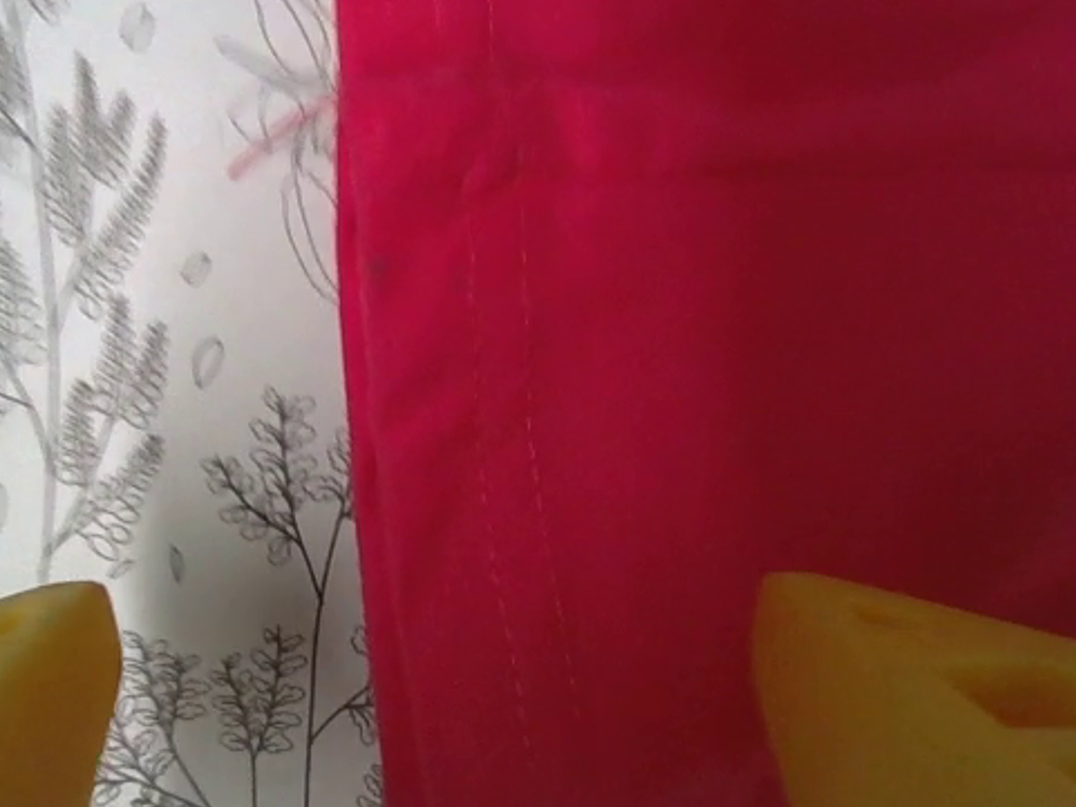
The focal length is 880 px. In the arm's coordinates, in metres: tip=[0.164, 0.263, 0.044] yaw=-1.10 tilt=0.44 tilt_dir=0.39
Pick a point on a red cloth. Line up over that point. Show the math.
Red cloth: at (739, 222)
Where the gripper would land: (427, 559)
Error right in the picture ≈ 0.042 m
Error up in the picture ≈ 0.044 m
Picture right, in the arm's axes = (cos(yaw), sin(yaw)) = (cos(-1.10), sin(-1.10)) = (0.454, -0.891)
Picture up, in the arm's axes = (-sin(yaw), cos(yaw)) = (0.891, 0.454)
Move = error right · picture right + error up · picture up = 0.042 · (0.454, -0.891) + 0.044 · (0.891, 0.454) = (0.058, -0.017) m
New position = tip + move = (0.164, 0.263) + (0.058, -0.017) = (0.222, 0.246) m
Distance to move = √(0.058² + (-0.017)²) = 0.060 m
Lined up to begin with (within 0.02 m)? 0.060 ≥ 0.02, so no
